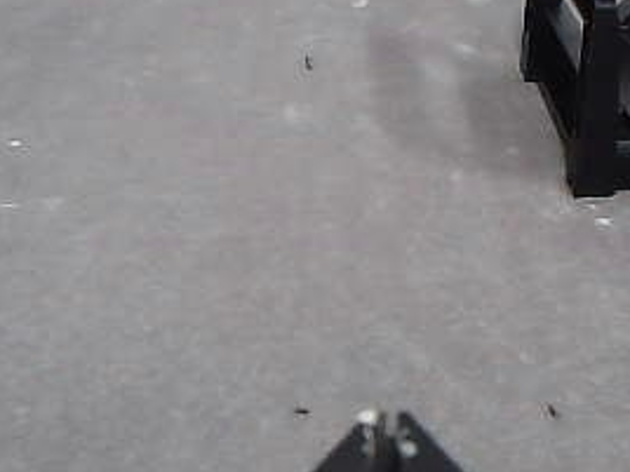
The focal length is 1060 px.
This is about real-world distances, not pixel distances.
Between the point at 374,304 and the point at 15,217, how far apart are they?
0.144 meters

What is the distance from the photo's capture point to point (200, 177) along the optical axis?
0.427 metres

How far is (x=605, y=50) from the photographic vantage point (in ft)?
1.223

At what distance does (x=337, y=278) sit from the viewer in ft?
1.199

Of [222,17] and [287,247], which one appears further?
[222,17]

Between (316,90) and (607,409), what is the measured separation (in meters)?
0.237

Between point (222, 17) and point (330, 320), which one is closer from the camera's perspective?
point (330, 320)

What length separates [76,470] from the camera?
293 millimetres

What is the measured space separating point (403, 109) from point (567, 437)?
0.213m

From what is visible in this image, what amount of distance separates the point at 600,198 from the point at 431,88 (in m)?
0.116

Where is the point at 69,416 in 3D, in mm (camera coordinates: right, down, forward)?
(-70, 52, 312)

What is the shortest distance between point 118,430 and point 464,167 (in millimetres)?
186

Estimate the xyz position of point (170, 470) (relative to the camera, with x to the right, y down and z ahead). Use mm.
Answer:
(-39, 64, 292)

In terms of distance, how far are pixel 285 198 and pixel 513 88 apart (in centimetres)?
13.9

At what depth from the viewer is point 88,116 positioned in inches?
18.68

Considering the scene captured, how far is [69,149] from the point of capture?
0.449 meters

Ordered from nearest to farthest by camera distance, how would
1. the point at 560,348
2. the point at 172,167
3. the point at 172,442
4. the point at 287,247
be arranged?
the point at 172,442 < the point at 560,348 < the point at 287,247 < the point at 172,167

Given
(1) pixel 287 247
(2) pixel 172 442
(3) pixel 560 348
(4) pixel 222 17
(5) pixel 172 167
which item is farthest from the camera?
(4) pixel 222 17

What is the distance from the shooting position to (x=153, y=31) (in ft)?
1.821

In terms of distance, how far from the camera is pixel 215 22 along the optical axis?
563 millimetres

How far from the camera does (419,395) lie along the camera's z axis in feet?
1.027

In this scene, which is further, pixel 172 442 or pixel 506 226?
pixel 506 226

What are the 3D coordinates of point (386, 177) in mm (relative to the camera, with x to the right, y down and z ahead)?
(29, -23, 423)
